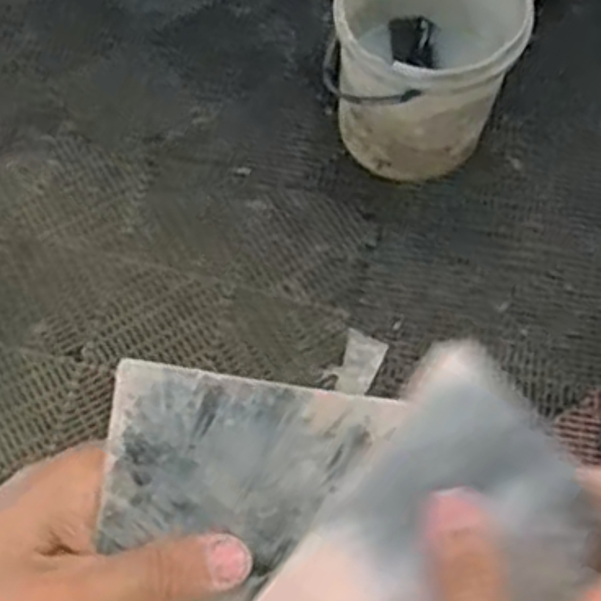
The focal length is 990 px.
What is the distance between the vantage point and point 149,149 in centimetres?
170.0

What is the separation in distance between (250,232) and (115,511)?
138.5cm

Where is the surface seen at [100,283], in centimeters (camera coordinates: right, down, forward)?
(-34.5, -2.9, 169.5)

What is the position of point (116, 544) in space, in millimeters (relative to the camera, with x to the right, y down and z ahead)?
(-64, 85, 335)

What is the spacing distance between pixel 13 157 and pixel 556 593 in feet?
5.061

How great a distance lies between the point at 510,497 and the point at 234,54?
1.625 m

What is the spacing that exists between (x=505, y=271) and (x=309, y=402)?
1436 mm

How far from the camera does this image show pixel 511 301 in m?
1.707

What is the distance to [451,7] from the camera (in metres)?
1.713

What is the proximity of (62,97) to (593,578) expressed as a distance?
1692 mm

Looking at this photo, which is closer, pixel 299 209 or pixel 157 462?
pixel 157 462

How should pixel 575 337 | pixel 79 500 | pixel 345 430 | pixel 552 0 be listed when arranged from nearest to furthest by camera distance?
pixel 79 500 → pixel 345 430 → pixel 575 337 → pixel 552 0

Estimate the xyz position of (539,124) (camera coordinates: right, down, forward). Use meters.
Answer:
(0.437, -0.320, 1.860)

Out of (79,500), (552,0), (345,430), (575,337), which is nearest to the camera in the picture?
(79,500)

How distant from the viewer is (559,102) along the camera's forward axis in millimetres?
1888

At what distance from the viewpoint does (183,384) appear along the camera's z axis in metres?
0.322

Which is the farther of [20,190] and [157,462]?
[20,190]

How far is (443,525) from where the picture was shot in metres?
0.357

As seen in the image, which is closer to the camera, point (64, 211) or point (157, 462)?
point (157, 462)

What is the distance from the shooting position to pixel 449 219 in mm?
1781

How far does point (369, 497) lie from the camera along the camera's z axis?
1.210ft

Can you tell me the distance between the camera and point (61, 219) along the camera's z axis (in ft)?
5.592

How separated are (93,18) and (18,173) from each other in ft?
1.304
